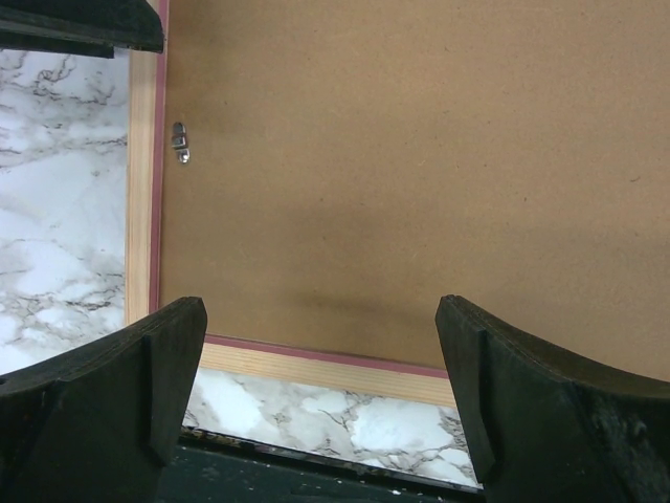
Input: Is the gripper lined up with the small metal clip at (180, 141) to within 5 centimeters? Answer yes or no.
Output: no
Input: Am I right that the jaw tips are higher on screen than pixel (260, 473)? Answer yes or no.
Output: yes
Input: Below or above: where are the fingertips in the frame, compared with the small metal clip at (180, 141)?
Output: below
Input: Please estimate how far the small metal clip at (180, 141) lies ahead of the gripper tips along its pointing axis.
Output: ~10.7 centimeters
